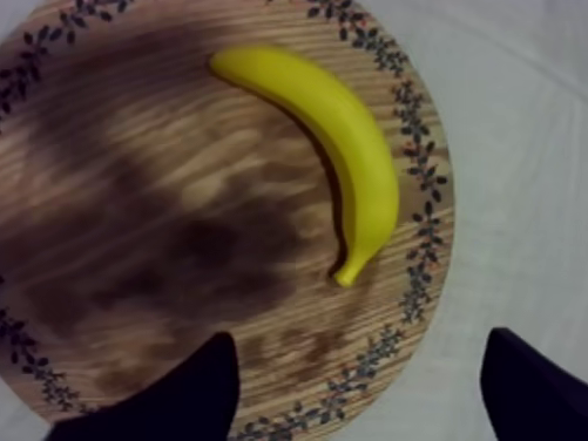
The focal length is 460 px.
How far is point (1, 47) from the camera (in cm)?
19.4
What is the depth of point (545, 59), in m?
0.348
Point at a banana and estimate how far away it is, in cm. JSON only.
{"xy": [259, 68], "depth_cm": 24.4}
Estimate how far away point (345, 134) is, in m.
0.256
